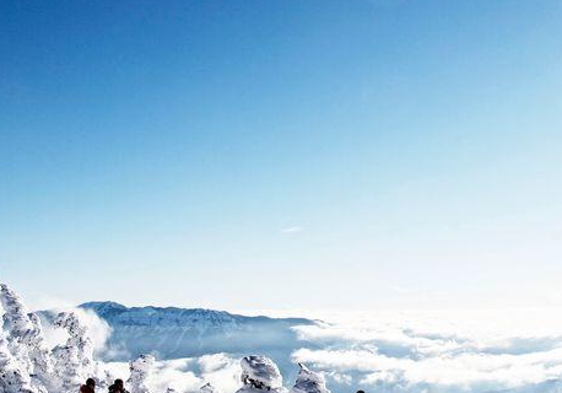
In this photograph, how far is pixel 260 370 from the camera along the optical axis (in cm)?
912

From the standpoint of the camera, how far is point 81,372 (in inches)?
1978

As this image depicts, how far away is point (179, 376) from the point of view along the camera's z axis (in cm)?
5578

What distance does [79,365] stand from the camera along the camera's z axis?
50.0 metres

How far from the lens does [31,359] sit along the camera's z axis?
5126 cm

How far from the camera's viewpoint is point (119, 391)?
2165cm

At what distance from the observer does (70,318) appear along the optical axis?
169 feet
